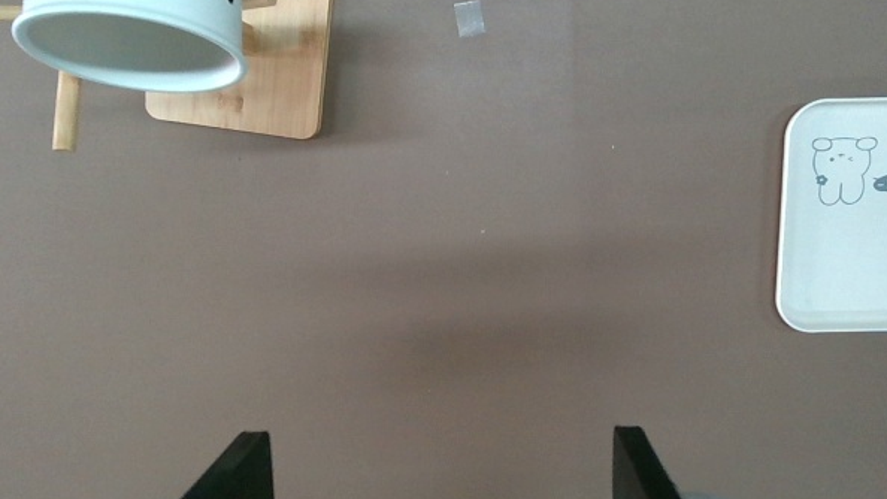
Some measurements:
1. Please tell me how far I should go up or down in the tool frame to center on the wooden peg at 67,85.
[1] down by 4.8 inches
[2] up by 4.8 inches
2
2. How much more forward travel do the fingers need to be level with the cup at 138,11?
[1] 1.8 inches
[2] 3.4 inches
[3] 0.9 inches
2
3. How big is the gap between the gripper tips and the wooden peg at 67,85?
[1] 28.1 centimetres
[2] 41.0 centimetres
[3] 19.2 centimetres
1
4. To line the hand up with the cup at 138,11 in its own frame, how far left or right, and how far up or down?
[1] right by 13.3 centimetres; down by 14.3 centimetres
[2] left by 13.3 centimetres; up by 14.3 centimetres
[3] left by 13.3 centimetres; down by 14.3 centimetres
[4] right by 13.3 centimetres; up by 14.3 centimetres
2
